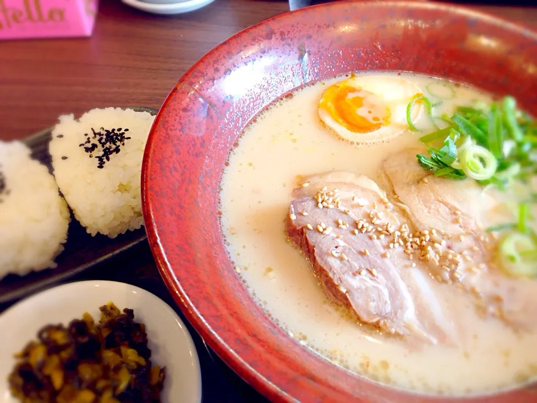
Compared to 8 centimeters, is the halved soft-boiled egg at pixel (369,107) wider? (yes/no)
no
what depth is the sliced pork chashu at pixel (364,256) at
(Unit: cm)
Its depth is about 27 centimeters.
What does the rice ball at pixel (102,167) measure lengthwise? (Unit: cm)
Around 6 centimeters long.
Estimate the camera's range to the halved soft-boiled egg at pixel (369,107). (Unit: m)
About 0.32 meters from the camera.
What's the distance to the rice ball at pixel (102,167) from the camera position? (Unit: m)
I'd estimate 0.30 meters.
